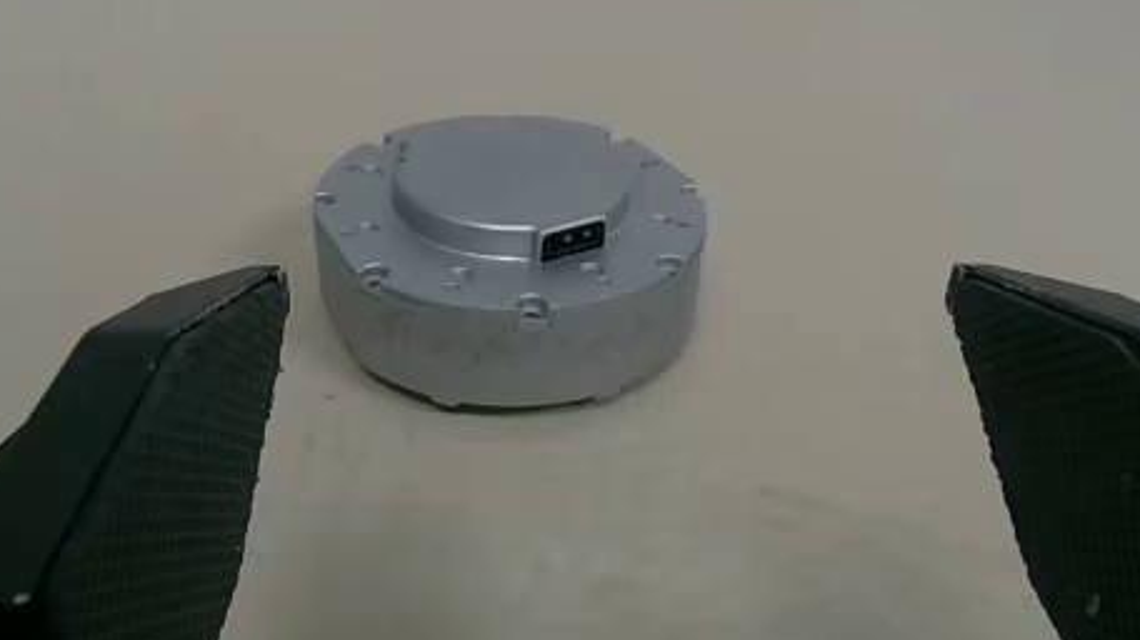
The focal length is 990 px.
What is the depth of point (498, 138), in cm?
24.4
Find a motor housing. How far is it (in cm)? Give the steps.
Position in the image: (511, 258)
Edge pixels: (318, 262), (701, 262)
Apparent size = 701 - 318 = 383 px
Real size ~ 8.4 cm
Distance = focal length * real size / apparent size = 990 * 8.4 / 383 = 21.7 cm
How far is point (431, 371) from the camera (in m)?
0.208
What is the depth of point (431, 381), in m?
0.210
